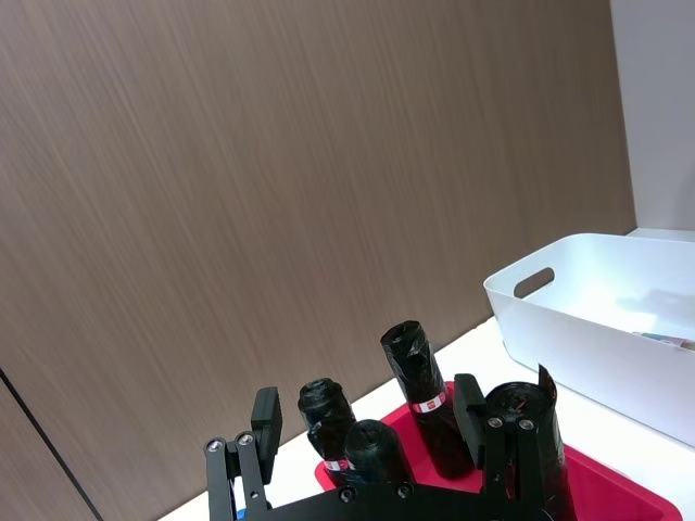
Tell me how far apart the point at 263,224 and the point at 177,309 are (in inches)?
5.56

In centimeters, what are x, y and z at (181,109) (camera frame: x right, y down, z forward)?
(-18.5, -16.1, 47.1)

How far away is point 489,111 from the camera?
0.652m

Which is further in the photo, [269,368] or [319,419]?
[269,368]

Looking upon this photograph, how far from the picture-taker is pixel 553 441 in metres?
0.260

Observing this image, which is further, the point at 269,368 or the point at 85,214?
the point at 269,368

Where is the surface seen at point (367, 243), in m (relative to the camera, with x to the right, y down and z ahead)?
(0.025, -0.015, 0.590)

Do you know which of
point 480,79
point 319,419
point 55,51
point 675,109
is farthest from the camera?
point 675,109

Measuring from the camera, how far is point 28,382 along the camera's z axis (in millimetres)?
436

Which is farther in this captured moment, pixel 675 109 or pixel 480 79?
pixel 675 109

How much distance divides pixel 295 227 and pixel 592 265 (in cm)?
42.9

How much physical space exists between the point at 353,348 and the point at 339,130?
0.297 meters

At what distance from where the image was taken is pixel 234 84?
0.490m

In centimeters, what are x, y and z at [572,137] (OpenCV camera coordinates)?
(38.6, -20.3, 73.5)

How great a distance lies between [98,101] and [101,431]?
14.03 inches

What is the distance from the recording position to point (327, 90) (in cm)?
53.9

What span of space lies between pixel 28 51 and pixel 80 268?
215 millimetres

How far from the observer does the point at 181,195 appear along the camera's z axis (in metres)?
0.481

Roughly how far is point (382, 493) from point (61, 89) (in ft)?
1.578

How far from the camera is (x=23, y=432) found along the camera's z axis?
0.439 metres

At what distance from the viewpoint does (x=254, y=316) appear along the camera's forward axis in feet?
1.749

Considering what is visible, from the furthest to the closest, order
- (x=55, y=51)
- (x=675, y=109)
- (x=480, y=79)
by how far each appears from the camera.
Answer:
1. (x=675, y=109)
2. (x=480, y=79)
3. (x=55, y=51)

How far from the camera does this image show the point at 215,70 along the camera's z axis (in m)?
0.481
